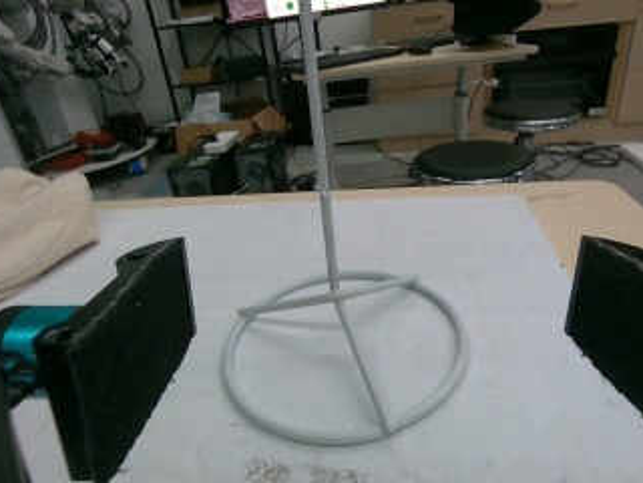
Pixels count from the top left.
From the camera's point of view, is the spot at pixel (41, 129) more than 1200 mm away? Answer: Yes.
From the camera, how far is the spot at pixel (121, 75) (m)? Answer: 3.126 m.
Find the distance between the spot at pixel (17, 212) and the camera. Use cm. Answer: 40.0 cm.
